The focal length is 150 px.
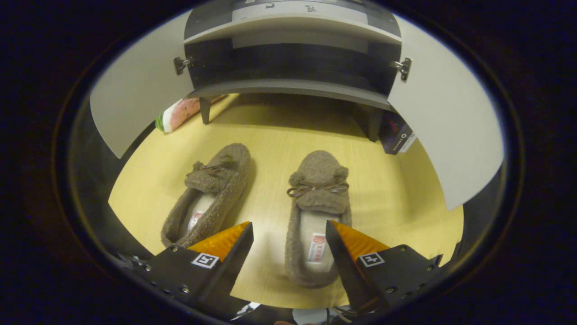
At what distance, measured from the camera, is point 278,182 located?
0.799 ft

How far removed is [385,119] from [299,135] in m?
0.229

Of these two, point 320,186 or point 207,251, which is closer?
point 207,251

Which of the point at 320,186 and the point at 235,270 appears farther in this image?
the point at 320,186

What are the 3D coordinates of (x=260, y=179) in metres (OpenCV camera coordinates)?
(-0.050, 0.028, 0.246)

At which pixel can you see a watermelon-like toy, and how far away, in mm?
[180,113], 318 mm

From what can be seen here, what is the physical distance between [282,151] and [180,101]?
14.17 inches

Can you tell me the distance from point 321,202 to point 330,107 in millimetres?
383

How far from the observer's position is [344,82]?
0.902ft

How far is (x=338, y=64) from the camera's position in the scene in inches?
14.05

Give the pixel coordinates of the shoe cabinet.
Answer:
(293, 85)

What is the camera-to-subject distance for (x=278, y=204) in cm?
21.7

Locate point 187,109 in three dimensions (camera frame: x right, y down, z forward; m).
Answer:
(-0.313, -0.198, 0.333)

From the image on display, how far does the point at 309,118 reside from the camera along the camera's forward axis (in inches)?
14.46

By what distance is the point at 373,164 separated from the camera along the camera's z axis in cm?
27.4

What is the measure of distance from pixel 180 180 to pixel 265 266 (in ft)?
0.794

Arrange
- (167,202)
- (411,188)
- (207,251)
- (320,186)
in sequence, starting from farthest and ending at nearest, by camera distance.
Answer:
1. (411,188)
2. (167,202)
3. (320,186)
4. (207,251)

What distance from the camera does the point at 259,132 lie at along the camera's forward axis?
0.329 meters

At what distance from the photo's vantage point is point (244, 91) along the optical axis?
9.59 inches
